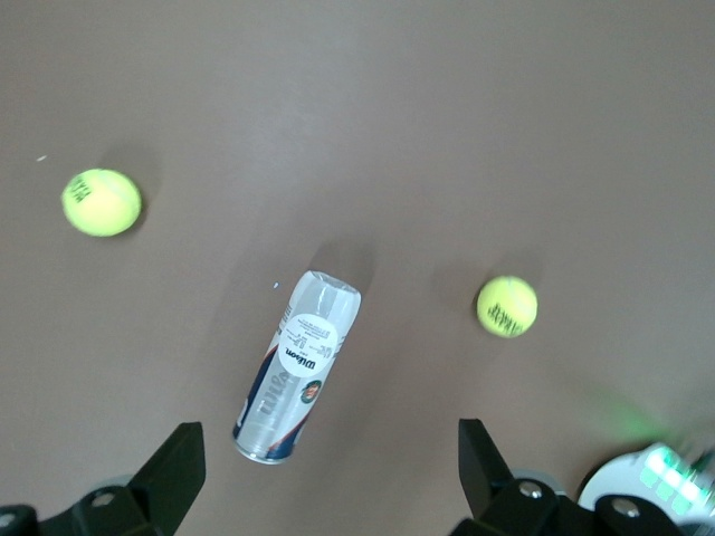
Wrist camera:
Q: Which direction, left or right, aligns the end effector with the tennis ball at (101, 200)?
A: left
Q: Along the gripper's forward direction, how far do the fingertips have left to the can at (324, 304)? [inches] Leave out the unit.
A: 11.6
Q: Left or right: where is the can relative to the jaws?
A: left
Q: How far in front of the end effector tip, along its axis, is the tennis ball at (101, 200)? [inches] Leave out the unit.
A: 10.7
